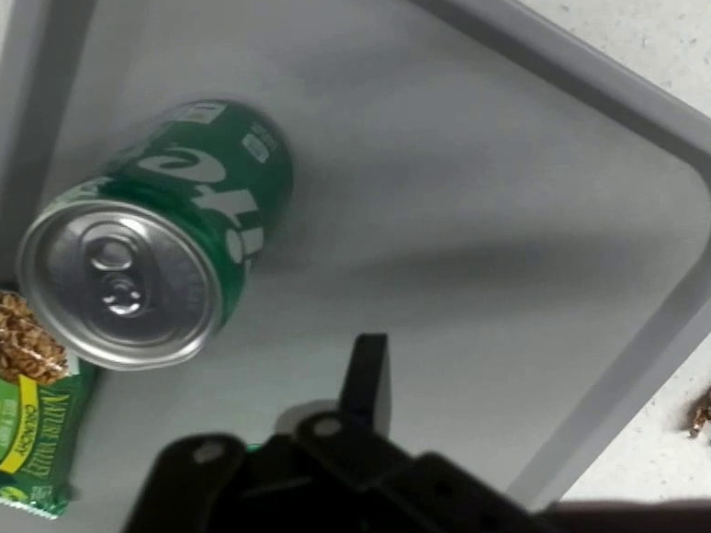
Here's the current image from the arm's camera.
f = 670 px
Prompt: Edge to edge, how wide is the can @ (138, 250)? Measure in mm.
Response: The true width of the can @ (138, 250) is 56 mm.

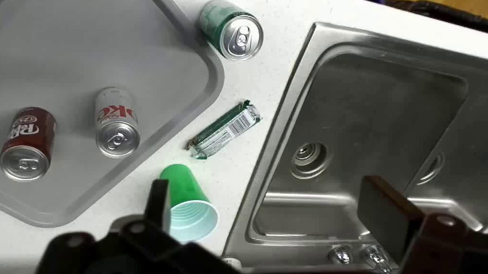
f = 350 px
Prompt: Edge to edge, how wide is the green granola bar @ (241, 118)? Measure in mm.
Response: The true width of the green granola bar @ (241, 118) is 41 mm.

